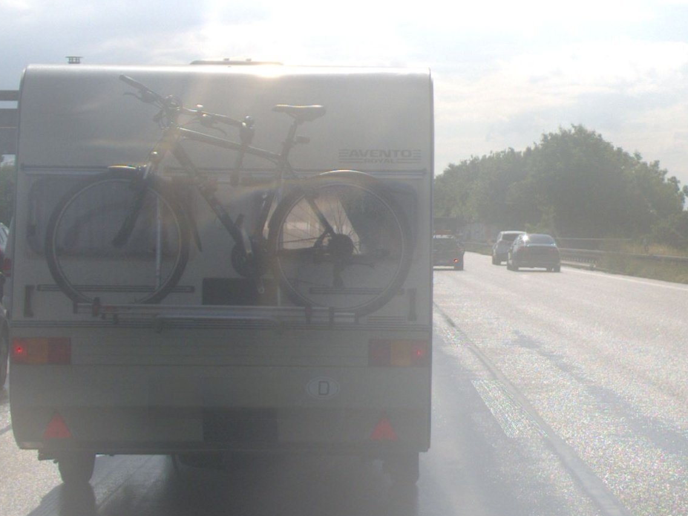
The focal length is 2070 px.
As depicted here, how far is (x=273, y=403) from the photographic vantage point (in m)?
10.4

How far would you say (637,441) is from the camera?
14.7 m

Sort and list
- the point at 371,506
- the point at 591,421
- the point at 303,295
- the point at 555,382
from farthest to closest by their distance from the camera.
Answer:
the point at 555,382
the point at 591,421
the point at 371,506
the point at 303,295

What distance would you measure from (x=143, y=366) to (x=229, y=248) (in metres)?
0.72

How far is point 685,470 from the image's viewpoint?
13.2 metres

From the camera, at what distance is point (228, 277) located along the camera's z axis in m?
10.3

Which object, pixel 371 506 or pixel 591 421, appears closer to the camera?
pixel 371 506

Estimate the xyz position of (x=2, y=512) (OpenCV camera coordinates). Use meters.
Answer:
(-1.75, 1.30, 10.68)

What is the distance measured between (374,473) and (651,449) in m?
4.82

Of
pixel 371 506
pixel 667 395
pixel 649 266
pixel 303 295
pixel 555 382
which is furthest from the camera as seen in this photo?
pixel 649 266

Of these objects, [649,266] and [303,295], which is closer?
[303,295]

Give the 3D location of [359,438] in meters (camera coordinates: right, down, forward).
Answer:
(0.08, 0.90, 10.37)

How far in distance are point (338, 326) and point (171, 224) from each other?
0.98 meters

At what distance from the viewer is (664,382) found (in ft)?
66.9

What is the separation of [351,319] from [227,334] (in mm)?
662

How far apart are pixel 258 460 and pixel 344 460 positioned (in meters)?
0.45

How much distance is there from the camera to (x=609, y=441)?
14.9m

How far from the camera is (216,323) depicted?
984 cm

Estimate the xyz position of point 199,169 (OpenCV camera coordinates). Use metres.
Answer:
(-0.70, -0.43, 10.05)

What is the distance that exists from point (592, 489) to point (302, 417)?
2.41m

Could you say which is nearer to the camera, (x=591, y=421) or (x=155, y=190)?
(x=155, y=190)

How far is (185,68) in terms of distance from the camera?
10.7 meters

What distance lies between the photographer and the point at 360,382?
1029 centimetres
